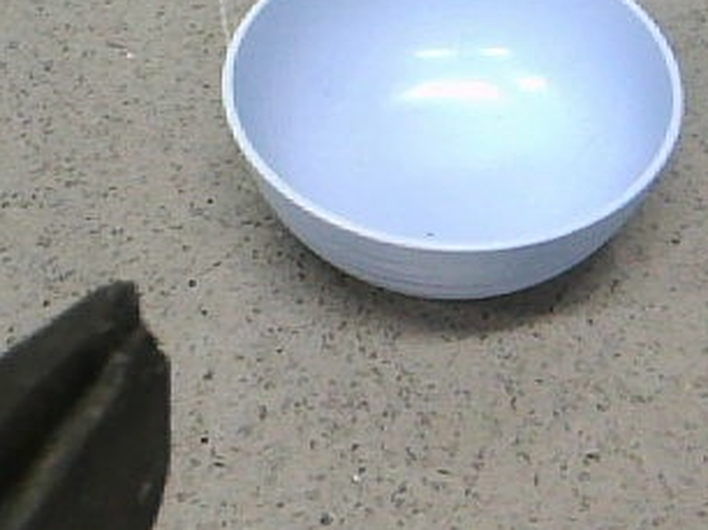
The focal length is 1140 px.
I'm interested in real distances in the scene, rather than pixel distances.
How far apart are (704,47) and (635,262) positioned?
0.110m

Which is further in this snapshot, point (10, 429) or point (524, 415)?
point (524, 415)

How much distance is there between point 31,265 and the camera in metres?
0.358

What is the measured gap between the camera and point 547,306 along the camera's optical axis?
34.4cm

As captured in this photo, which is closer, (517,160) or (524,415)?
(524,415)

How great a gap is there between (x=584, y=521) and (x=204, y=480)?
9.9 centimetres

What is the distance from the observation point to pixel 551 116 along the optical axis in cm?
37.1

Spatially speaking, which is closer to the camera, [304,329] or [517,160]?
[304,329]

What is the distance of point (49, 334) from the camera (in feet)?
0.334

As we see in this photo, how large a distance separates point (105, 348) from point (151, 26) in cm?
34.3

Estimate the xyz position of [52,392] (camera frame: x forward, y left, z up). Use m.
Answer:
(0.092, 0.023, -0.009)

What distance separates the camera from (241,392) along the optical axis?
12.93 inches

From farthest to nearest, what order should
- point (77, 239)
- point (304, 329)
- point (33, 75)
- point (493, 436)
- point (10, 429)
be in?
point (33, 75) > point (77, 239) > point (304, 329) > point (493, 436) > point (10, 429)

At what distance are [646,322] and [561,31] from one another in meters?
0.100

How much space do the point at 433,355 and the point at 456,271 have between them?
4.5cm

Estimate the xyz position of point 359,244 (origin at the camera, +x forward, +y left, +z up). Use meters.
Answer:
(0.294, -0.001, 0.005)

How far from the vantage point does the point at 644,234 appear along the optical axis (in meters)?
0.360

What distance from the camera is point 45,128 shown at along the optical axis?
39.3 cm

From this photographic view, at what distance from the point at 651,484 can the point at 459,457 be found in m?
0.052

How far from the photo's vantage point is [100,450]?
0.101 metres

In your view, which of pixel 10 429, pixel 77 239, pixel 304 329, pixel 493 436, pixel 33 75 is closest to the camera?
pixel 10 429

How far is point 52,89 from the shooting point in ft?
1.328

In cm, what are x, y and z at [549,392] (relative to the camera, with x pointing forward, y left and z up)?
(32.6, -5.5, -3.6)
